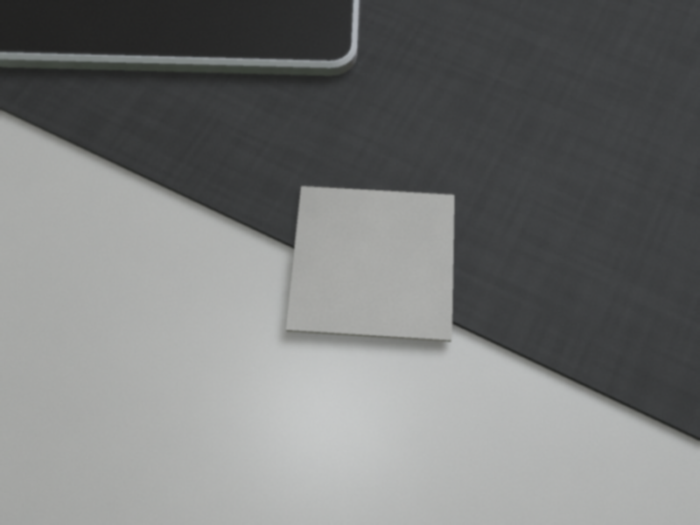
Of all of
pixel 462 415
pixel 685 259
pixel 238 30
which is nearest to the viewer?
pixel 462 415

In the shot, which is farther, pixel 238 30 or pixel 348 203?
pixel 238 30

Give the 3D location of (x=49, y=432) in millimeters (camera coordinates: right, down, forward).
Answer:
(-99, 56, 275)

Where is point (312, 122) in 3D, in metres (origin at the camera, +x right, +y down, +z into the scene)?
(-0.014, -0.054, 0.323)

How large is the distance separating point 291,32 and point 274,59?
14 millimetres

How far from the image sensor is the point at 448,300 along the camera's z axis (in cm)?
28.9

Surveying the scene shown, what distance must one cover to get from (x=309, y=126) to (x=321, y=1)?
5.6cm

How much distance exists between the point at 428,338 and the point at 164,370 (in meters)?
0.09

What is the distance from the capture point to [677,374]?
0.918 feet

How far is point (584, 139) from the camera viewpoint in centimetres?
31.9

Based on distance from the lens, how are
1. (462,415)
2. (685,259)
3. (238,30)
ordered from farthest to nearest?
(238,30), (685,259), (462,415)

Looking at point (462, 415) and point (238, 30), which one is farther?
point (238, 30)

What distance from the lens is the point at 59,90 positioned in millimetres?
330

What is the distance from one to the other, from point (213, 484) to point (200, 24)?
0.591 ft

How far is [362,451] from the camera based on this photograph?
0.893ft

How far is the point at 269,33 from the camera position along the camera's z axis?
0.33 m

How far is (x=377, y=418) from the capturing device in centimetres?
27.7

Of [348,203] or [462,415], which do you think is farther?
[348,203]

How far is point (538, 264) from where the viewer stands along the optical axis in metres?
0.30

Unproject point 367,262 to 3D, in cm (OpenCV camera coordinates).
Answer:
(0.6, 0.0, 29.5)

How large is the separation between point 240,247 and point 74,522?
0.11 meters

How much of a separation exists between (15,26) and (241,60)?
9.3 cm

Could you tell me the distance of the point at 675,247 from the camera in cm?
30.0
